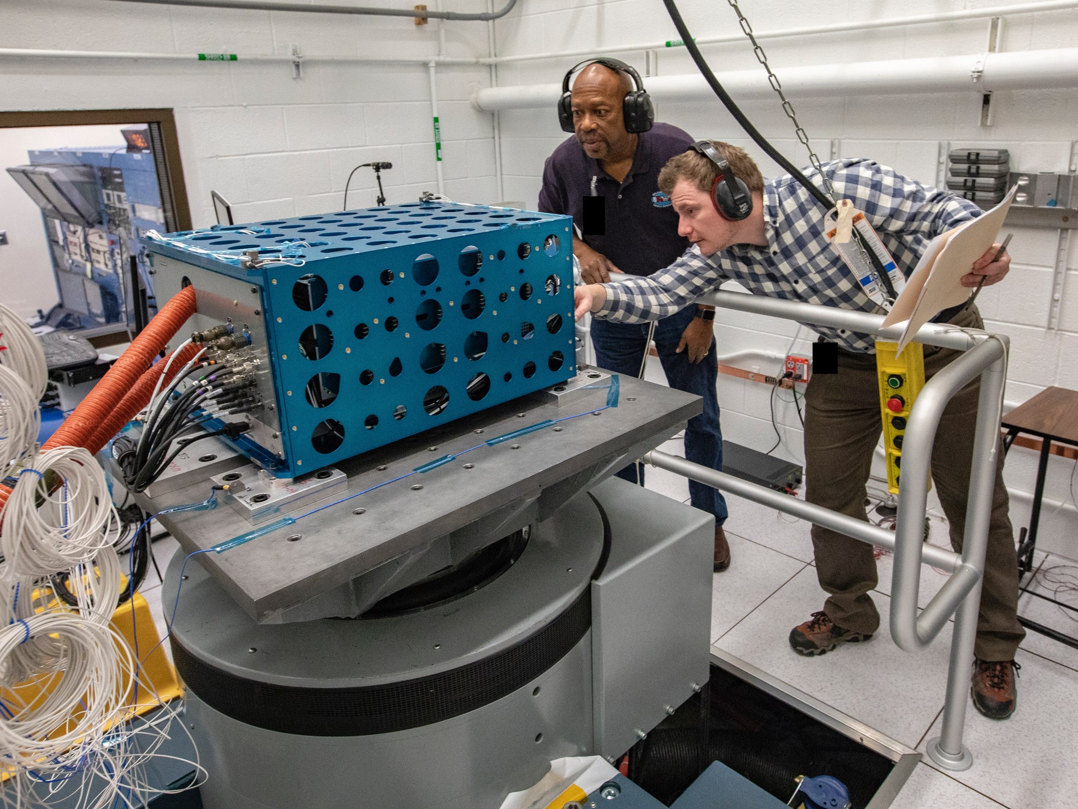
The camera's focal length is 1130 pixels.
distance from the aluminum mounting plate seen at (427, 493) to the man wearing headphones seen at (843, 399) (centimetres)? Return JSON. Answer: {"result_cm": 162}
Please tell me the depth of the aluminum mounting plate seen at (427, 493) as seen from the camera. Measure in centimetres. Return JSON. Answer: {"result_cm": 201}
